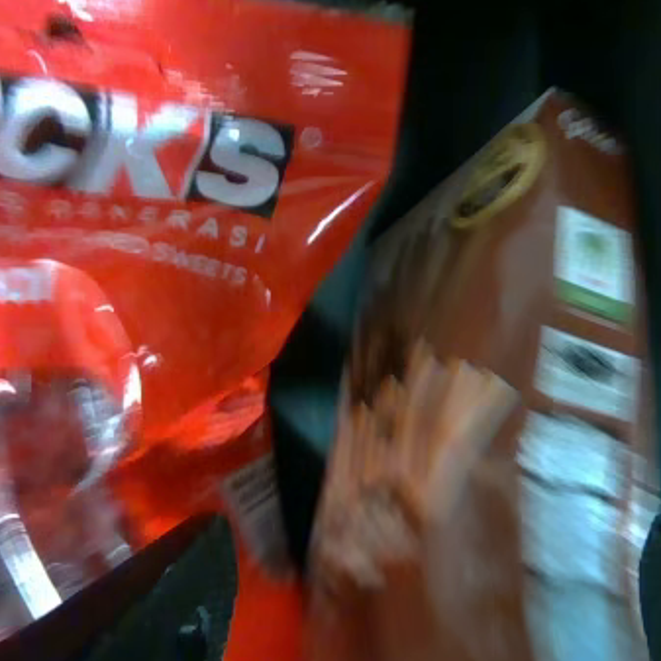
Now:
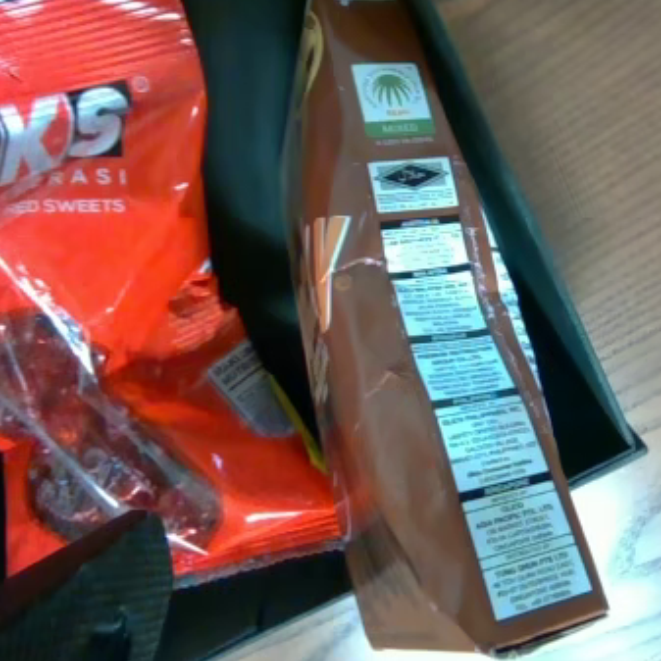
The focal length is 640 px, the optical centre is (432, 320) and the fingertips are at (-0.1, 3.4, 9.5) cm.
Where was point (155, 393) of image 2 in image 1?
[158, 500]
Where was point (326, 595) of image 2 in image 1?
out of view
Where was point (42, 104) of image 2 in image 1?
[172, 111]
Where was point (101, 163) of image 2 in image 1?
[241, 220]
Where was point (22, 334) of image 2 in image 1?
[42, 399]
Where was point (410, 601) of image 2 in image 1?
out of view
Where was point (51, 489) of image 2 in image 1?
out of view
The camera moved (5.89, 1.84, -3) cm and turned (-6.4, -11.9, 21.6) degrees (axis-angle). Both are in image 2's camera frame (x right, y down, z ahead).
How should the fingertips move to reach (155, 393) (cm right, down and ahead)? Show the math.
Same point in image 1: (158, 500)
Lens distortion: small
Corrected for the turn = (158, 500) rotated by (6.4, 11.9, -21.6) degrees = (371, 476)
Parallax in x = 371 - 155 = 216 px
Pixels from centre = 371 - 432 = -61 px
Depth = (focal length · move right - pixels from centre · move ahead) / parallax = (640 · 5.89 - (-61) · (-3)) / 216 = (3769.6 - 183) / 216 = 3586.6 / 216 = 16.6 cm
Right of the camera = (x - centre x) · depth / focal length = (155 - 432) · 16.6 / 640 = -7.2 cm
Down from the camera = (y - centre y) · depth / focal length = (393 - 320) · 16.6 / 640 = 1.9 cm
Offset = (right, down, depth) - fingertips = (-7.2, 1.9, 16.6) - (-0.1, 3.4, 9.5) = (-7.1, -1.5, 7.1) cm
Between the fingers? no
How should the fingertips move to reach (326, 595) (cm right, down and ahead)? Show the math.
Same point in image 1: out of view, so can't triangulate
Depth ≈ 17.5 cm
Right of the camera = (x - centre x) · depth / focal length = (326 - 432) · 17.5 / 640 = -2.9 cm
Down from the camera = (y - centre y) · depth / focal length = (595 - 320) · 17.5 / 640 = 7.5 cm
Offset = (right, down, depth) - fingertips = (-2.9, 7.5, 17.5) - (-0.1, 3.4, 9.5) = (-2.8, 4.1, 8.0) cm
Between the fingers? no
